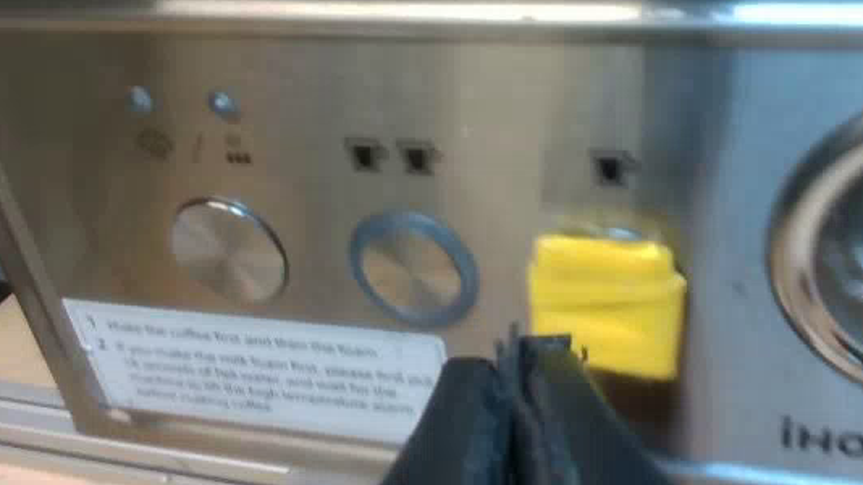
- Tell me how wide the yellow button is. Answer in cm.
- about 2.1 centimetres
